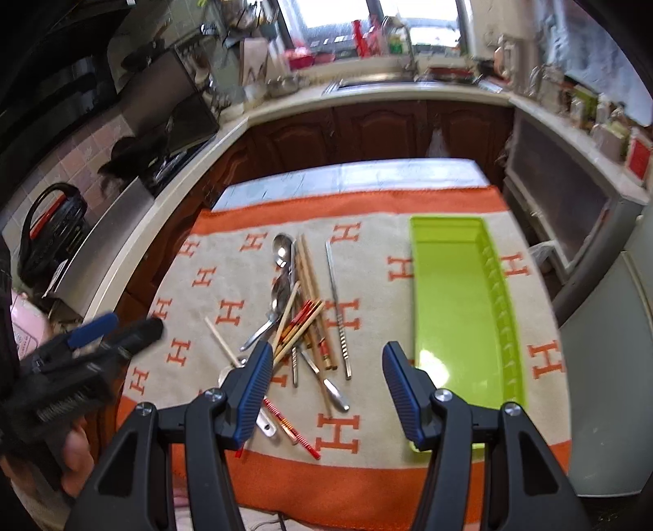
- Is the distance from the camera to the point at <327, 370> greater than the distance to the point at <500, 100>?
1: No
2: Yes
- 1
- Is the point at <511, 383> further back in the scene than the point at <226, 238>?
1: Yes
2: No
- 2
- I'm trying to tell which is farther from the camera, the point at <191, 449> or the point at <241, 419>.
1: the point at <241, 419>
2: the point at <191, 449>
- 1
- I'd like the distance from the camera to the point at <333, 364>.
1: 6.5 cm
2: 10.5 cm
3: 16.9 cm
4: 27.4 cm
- 4
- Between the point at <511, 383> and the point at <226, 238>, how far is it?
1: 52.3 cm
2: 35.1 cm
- 1
